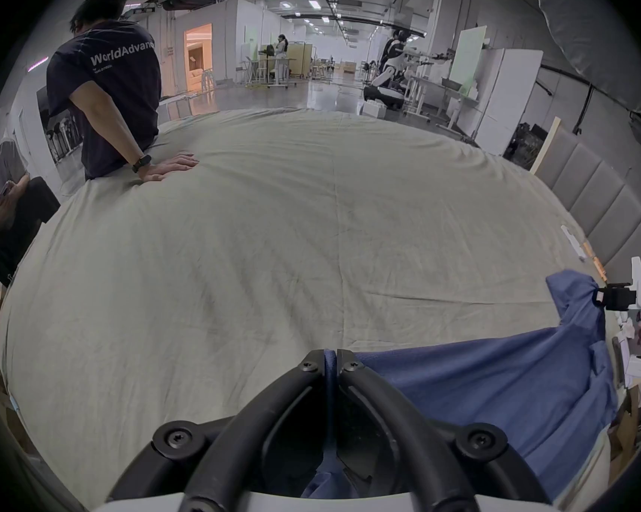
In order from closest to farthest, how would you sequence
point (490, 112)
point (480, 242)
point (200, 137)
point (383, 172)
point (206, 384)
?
point (206, 384)
point (480, 242)
point (383, 172)
point (200, 137)
point (490, 112)

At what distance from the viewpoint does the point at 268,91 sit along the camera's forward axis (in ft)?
11.719

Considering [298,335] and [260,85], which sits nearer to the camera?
[298,335]

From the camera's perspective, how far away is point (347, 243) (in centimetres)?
26.5

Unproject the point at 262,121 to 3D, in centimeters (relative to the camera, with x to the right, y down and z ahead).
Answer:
(-19.1, -43.6, 58.7)

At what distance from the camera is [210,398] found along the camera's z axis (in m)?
0.143

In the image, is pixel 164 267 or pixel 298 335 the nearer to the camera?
pixel 298 335

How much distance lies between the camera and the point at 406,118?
9.001 ft

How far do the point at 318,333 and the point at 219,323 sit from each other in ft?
0.319

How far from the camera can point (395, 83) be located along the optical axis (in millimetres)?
2886

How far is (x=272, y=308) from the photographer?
0.203m

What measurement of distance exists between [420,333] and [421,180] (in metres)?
0.335

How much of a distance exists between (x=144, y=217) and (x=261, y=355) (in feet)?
1.019

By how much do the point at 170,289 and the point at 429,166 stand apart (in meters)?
0.572

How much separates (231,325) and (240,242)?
109 mm

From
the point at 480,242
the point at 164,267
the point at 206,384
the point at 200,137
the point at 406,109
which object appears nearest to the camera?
the point at 206,384

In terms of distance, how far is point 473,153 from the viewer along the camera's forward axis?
0.624 meters

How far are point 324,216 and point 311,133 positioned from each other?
353 millimetres

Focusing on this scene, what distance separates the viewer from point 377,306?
0.698 ft

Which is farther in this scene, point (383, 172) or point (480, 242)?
point (383, 172)

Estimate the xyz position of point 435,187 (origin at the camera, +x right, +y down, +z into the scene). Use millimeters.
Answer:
(238, -145, 388)

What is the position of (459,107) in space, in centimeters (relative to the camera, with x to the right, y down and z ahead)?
(254.0, -280.2, 274.5)

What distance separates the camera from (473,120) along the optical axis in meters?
2.405
